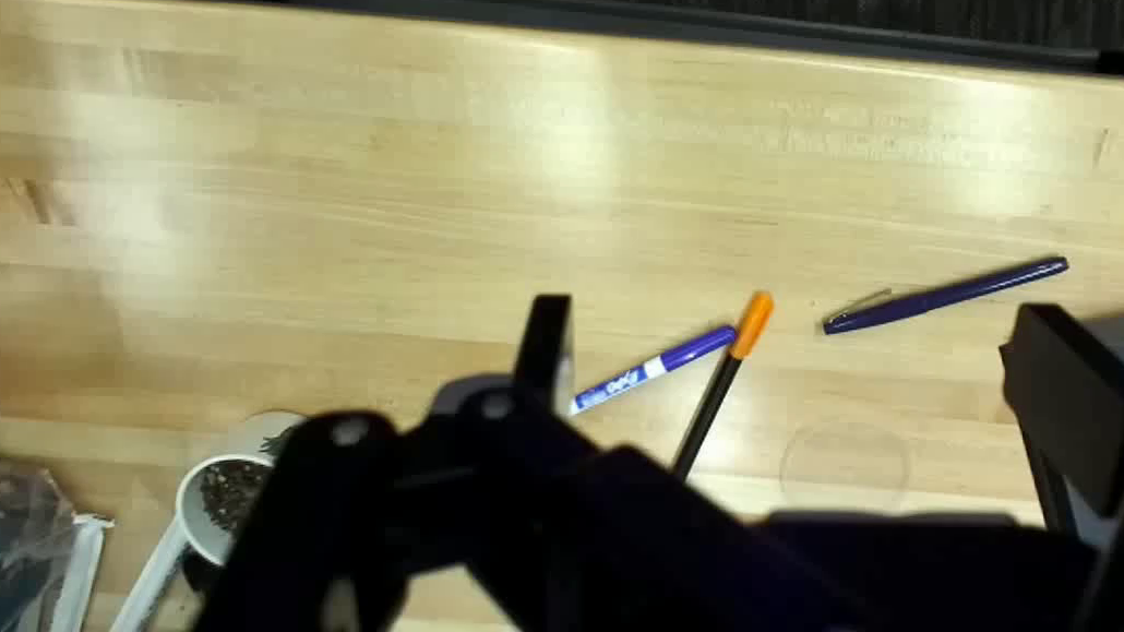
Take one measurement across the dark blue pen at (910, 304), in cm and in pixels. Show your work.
Actual size: about 14.2 cm
Edges: (823, 328), (1067, 264)
Apparent size = sqrt((1067 - 823)^2 + (328 - 264)^2) = 252 px
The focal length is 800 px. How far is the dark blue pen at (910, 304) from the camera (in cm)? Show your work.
Depth = focal length * actual size / apparent size = 800 * 14.2 / 252 = 45.1 cm
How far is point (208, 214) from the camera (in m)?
0.459
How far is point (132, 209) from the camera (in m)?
0.459
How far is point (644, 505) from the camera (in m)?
0.086
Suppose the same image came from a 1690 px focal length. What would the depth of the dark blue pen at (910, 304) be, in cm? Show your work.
Depth = focal length * actual size / apparent size = 1690 * 14.2 / 252 = 95.2 cm
